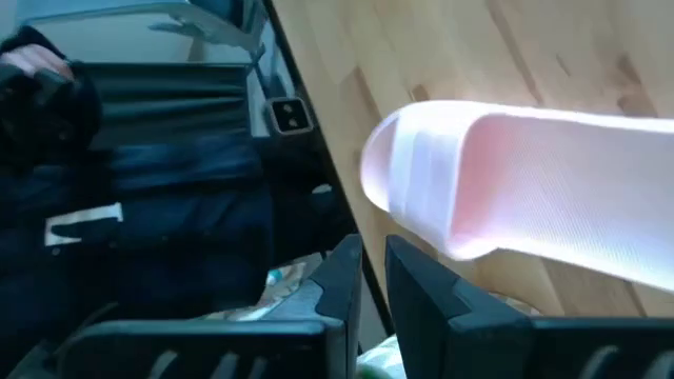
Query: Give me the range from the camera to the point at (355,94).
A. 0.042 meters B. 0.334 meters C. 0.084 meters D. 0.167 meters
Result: B
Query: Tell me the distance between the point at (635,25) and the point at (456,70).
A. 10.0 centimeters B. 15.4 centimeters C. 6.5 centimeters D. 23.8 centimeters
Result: A
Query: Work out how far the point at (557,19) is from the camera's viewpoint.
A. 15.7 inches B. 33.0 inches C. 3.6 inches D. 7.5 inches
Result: D
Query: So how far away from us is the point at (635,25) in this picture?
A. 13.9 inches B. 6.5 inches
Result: B
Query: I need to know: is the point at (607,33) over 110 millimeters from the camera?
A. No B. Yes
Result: B
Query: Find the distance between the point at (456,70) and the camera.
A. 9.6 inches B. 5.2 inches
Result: A
